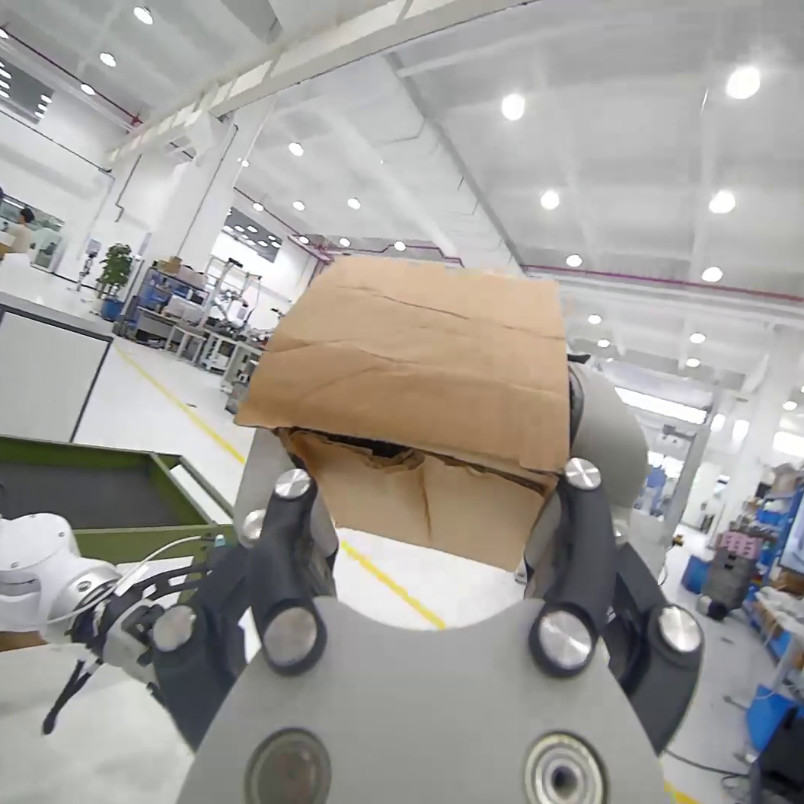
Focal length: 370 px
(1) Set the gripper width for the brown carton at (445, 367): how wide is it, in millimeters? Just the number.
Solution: 78
